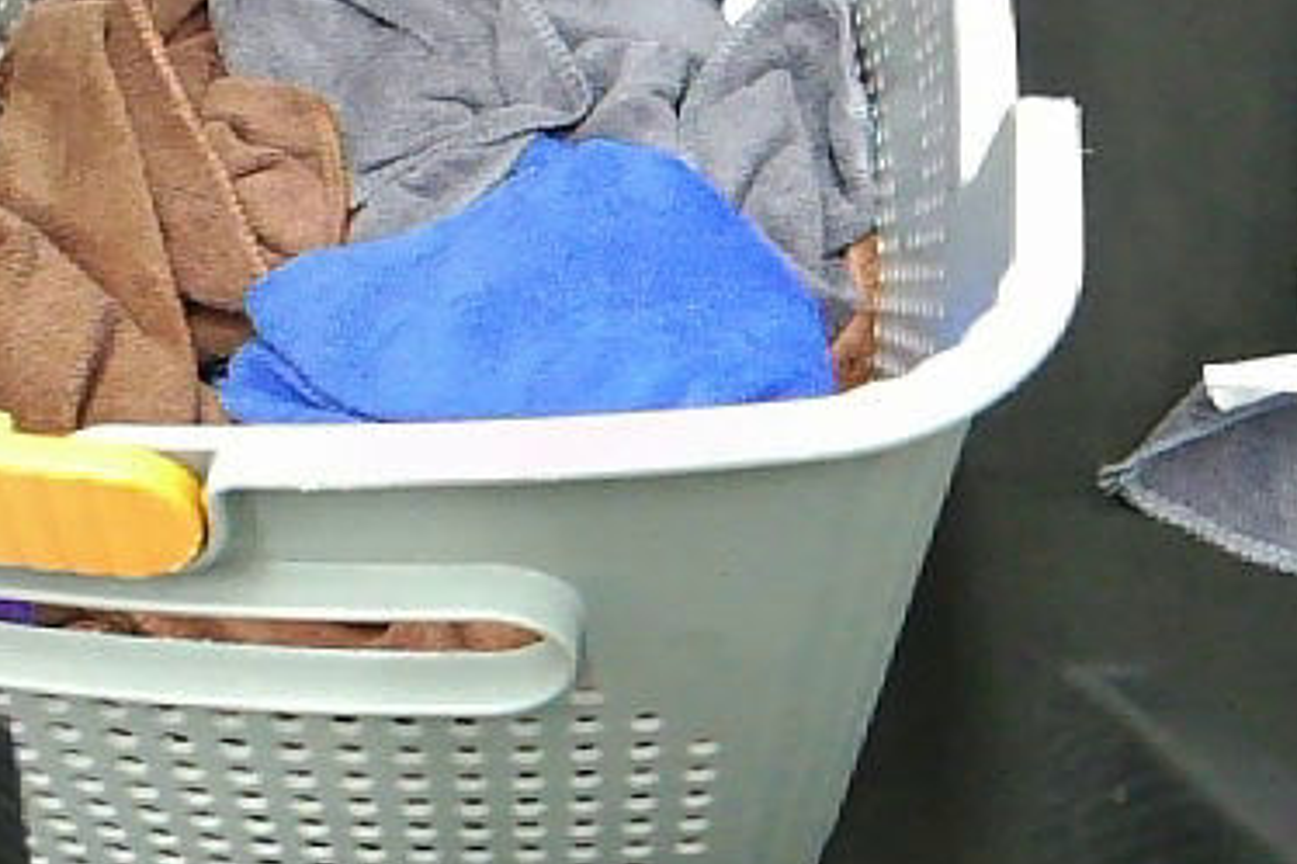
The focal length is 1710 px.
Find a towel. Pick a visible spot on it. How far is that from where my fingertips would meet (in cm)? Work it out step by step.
Where the fingertips would meet: pixel (512, 811), depth: about 12.1 cm
Towel: pixel (469, 22), depth: about 48.9 cm
Ahead = object depth - fingertip depth = 48.9 - 12.1 = 36.8 cm
Right of the fingertips: about -1.3 cm
Down from the fingertips: about -12.9 cm
Total distance = sqrt(ahead^2 + right^2 + down^2) = sqrt(36.8^2 + (-1.3)^2 + (-12.9)^2) = 39.0 cm
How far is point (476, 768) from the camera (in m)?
0.299
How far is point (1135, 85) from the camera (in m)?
0.569
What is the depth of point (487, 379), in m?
0.409
